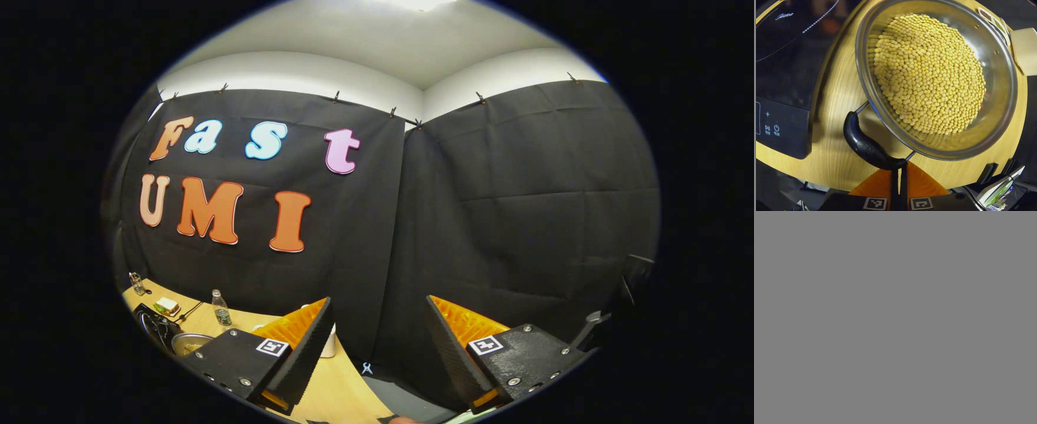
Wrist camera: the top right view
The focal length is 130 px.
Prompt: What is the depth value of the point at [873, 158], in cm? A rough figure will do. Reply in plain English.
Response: The point at [873, 158] appears at a camera distance of 11 cm.

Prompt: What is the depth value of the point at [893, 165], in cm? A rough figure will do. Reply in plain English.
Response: The point at [893, 165] appears at a camera distance of 11 cm.

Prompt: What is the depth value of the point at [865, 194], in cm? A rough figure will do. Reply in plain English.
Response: The point at [865, 194] appears at a camera distance of 7 cm.

